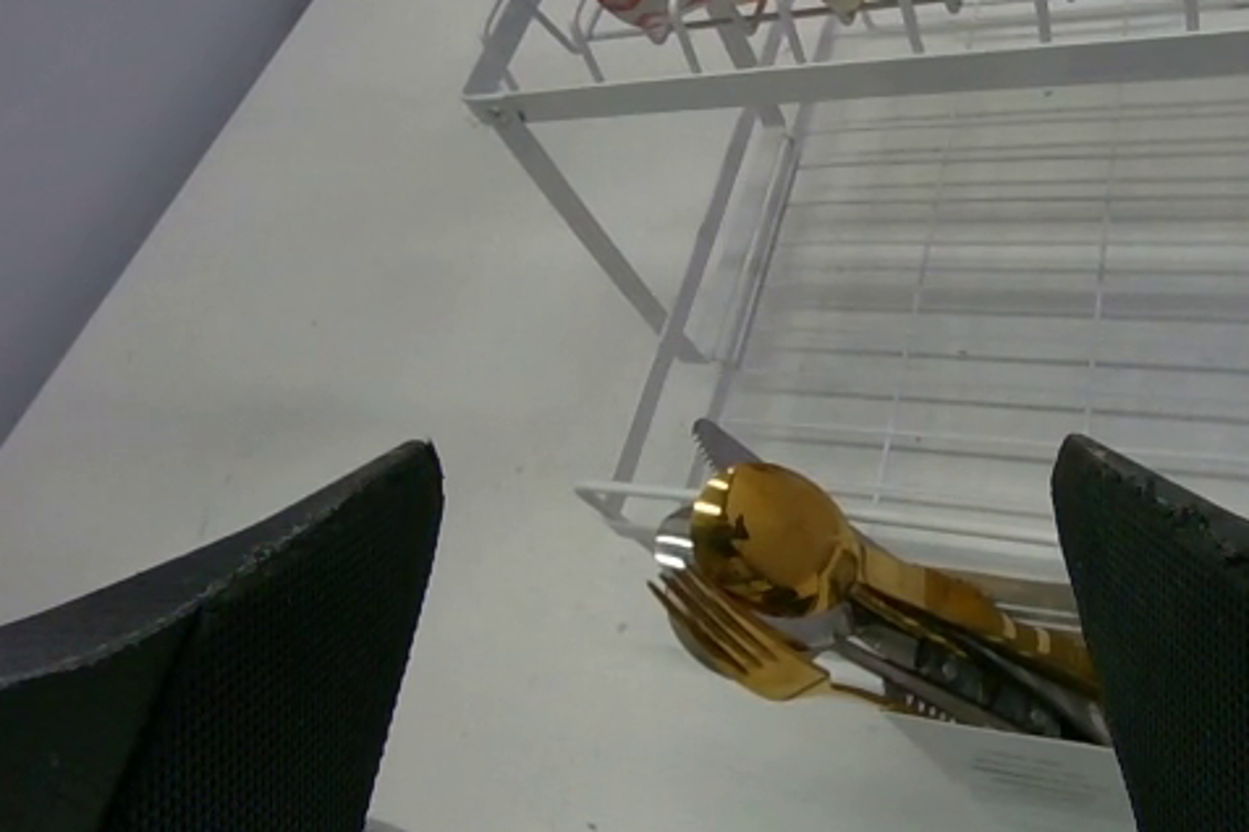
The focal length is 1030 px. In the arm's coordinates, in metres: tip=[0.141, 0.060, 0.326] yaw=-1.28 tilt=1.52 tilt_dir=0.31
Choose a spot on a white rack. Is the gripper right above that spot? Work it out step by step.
White rack: at (1012, 218)
Where the gripper would land: (1061, 826)
Offset right in the image ≈ 0.023 m (measured in the arm's xy plane; from this camera angle, the point appears left of the landing spot)
Offset up in the image ≈ 0.297 m
Image right, in the arm's axes = (cos(yaw), sin(yaw)) = (cos(-1.28), sin(-1.28)) = (0.287, -0.958)
Image up, in the arm's axes = (-sin(yaw), cos(yaw)) = (0.958, 0.287)
Move = offset right · image right + offset up · image up = 0.023 · (0.287, -0.958) + 0.297 · (0.958, 0.287) = (0.291, 0.063) m
Target = tip + move = (0.141, 0.060) + (0.291, 0.063) = (0.432, 0.123) m
Distance to move = √(0.291² + 0.063²) = 0.298 m
Lined up (within 0.02 m)? 0.298 ≥ 0.02, so no
